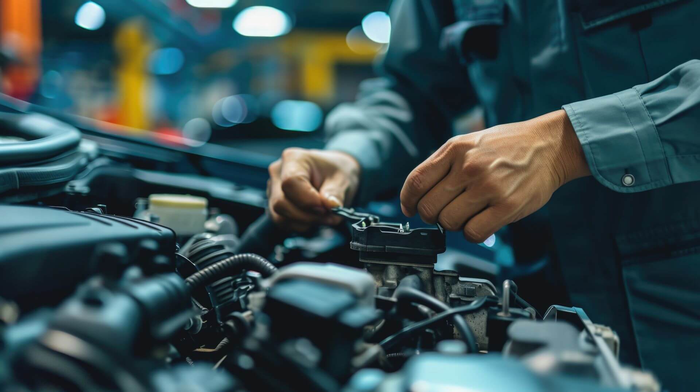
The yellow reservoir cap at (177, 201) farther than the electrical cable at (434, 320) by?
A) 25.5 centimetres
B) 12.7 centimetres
A
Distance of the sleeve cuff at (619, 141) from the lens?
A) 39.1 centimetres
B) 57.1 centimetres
B
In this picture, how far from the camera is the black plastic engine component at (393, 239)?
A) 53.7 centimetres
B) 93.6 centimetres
A
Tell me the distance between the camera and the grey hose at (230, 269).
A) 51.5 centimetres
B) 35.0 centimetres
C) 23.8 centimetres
A
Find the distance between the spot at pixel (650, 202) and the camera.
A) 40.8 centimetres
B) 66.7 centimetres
B
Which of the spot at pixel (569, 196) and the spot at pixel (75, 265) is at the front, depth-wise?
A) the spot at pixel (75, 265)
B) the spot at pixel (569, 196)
A
